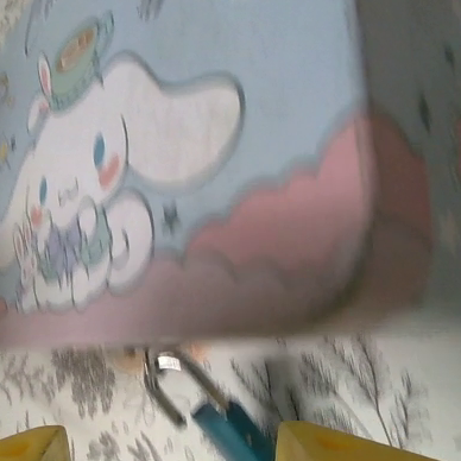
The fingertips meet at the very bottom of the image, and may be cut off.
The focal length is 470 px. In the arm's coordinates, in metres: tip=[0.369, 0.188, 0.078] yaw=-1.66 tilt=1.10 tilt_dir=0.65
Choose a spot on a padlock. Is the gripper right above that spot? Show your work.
Padlock: pixel (226, 423)
Spot straight below the gripper: (354, 428)
Error right in the image ≈ -0.024 m
Error up in the image ≈ 0.002 m
Image right, in the arm's axes = (cos(yaw), sin(yaw)) = (cos(-1.66), sin(-1.66)) = (-0.089, -0.996)
Image up, in the arm's axes = (-sin(yaw), cos(yaw)) = (0.996, -0.089)
Move = error right * image right + error up * image up = -0.024 * (-0.089, -0.996) + 0.002 * (0.996, -0.089) = (0.004, 0.024) m
Target = tip + move = (0.369, 0.188) + (0.004, 0.024) = (0.373, 0.212) m
Distance to move = sqrt(0.004^2 + 0.024^2) = 0.024 m
Lined up (within 0.02 m)? 0.024 >= 0.02, so no
